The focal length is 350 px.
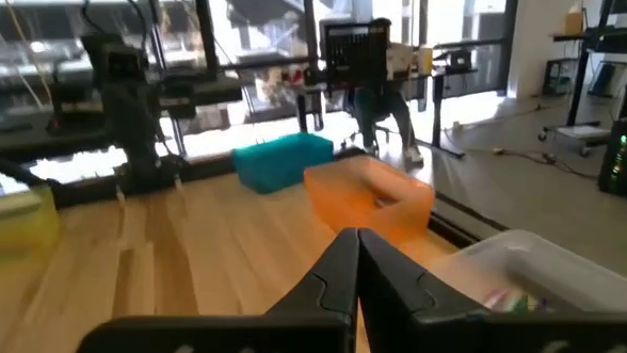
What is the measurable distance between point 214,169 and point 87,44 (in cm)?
32.1

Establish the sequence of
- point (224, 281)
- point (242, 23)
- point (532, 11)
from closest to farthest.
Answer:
point (224, 281)
point (242, 23)
point (532, 11)

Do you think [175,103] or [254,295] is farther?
[175,103]

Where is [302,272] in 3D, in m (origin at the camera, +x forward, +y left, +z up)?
(0.426, 0.013, -0.118)

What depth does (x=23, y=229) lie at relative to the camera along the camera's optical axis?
1.629 feet

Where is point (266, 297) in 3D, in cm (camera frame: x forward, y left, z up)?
(38.9, 5.3, -13.6)

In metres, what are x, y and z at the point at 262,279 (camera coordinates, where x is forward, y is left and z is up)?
(0.419, 0.061, -0.125)

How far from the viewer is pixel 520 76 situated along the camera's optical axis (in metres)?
4.98

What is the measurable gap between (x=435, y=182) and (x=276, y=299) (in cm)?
252.1

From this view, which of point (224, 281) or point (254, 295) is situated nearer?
point (254, 295)

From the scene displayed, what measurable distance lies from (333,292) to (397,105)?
335.4 cm

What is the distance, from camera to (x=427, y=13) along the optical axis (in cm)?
442.8

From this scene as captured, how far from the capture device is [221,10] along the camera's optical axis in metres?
3.55

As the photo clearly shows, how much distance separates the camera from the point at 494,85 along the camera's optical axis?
5.13 m

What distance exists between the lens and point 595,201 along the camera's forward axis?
2.21 meters

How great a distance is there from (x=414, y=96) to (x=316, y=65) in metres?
2.04

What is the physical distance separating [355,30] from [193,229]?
2.20 metres

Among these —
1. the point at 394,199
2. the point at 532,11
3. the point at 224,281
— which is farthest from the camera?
the point at 532,11

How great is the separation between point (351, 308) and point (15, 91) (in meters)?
3.81

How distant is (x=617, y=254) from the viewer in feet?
5.58

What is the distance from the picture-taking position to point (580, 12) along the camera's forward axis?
2853 mm

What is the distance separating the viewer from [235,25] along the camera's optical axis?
142.95 inches

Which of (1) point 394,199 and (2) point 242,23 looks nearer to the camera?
(1) point 394,199
